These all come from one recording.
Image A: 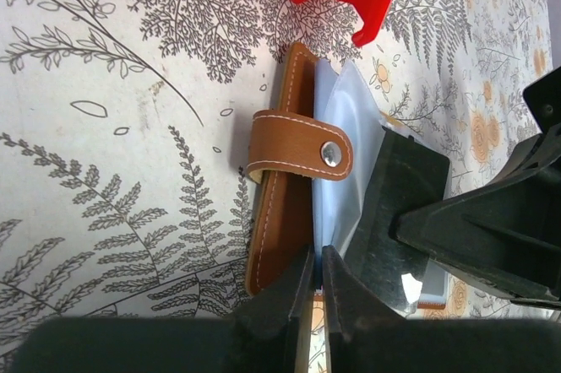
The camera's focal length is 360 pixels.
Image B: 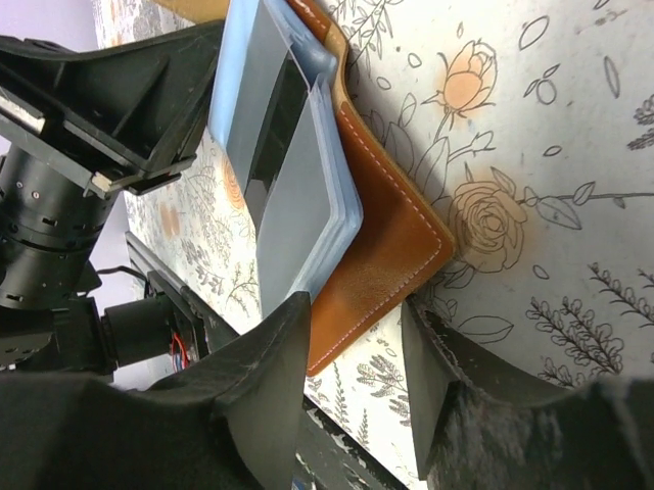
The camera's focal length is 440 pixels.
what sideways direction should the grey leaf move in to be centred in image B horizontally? Left.
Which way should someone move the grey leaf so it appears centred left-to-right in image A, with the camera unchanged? Right.
